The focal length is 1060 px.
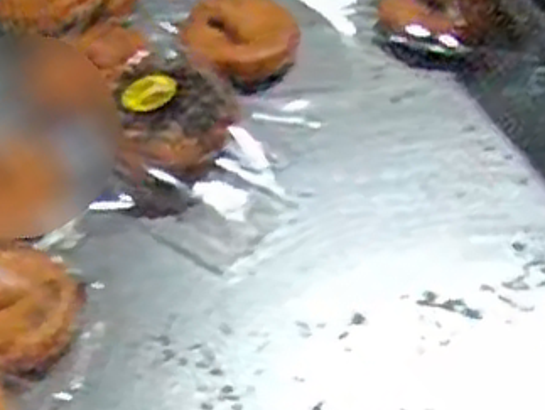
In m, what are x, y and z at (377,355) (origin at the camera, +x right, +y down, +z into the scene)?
(0.073, 0.105, 0.751)

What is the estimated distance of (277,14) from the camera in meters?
0.966

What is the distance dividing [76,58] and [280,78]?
17.9cm

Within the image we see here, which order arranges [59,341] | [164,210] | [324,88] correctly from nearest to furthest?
[59,341] → [164,210] → [324,88]

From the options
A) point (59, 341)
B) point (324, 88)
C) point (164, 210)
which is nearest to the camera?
point (59, 341)

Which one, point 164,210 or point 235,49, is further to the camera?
point 235,49

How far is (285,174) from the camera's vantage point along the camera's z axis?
0.837m

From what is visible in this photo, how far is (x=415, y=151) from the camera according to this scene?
86.4 centimetres

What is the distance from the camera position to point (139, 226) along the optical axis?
82.5cm

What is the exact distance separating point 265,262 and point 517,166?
0.219 metres

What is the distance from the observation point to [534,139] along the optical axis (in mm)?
926

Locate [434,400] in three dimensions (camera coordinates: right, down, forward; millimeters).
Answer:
(109, 132, 723)

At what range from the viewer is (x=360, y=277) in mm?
791

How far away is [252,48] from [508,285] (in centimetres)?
30.6

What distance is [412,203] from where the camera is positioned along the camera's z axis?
0.832 meters

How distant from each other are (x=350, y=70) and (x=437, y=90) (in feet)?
0.263

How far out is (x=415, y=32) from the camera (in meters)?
0.947

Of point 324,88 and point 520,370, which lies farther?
point 324,88

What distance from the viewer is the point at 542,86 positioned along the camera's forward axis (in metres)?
0.901

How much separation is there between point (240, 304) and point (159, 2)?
13.04 inches

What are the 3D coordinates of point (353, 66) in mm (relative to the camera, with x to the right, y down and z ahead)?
(72, -123, 946)

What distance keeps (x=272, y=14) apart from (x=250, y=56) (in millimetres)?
69
